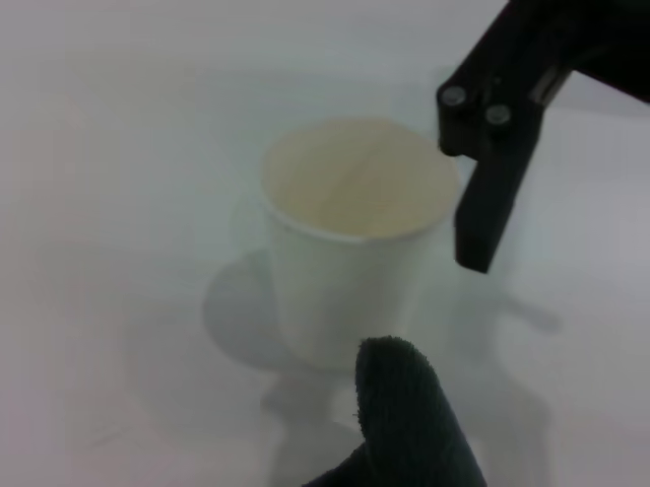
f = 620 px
- distance from camera to the spot at (232, 172)? Give it in m. Return JSON.
- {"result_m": 0.337}
- What's the depth of the white paper cup at (346, 273) in this frame? Give it in m. Return JSON.
- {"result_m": 0.197}
- So how far away from us is the spot at (260, 131) in this picture? Give it in m. Return JSON.
- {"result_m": 0.368}
- Does the spot at (274, 438) appear closer to the camera than the spot at (247, 97) in this picture? Return JSON.
- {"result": true}
